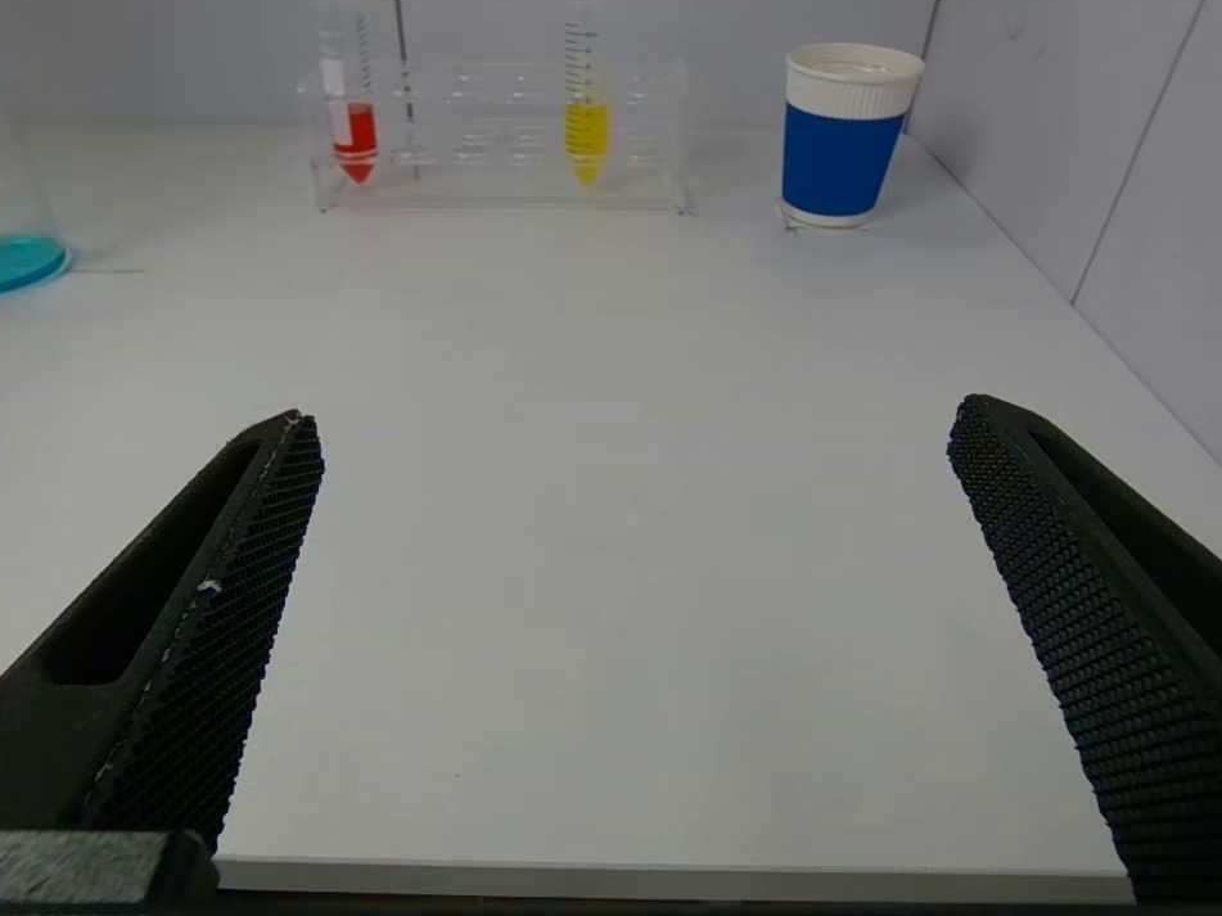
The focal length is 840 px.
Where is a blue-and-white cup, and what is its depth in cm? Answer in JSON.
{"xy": [853, 82], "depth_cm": 45.5}
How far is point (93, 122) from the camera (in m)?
0.683
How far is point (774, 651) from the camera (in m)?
0.264
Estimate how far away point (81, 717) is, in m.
0.071
